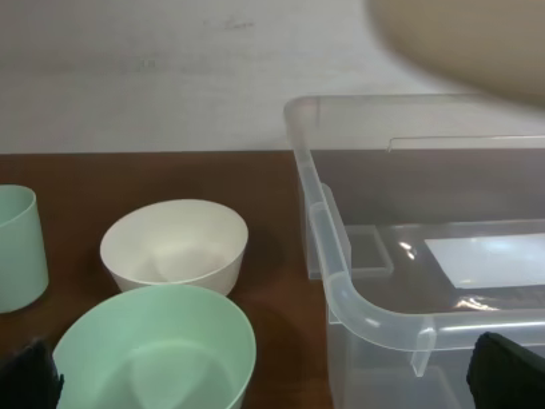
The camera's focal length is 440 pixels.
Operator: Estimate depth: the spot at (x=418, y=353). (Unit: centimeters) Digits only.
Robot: 15.3
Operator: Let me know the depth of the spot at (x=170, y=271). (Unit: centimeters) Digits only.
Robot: 38.6
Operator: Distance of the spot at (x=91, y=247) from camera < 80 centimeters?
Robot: yes
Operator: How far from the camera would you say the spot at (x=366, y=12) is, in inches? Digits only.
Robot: 21.4
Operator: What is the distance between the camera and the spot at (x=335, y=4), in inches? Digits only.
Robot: 21.2
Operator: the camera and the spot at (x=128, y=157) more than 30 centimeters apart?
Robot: yes
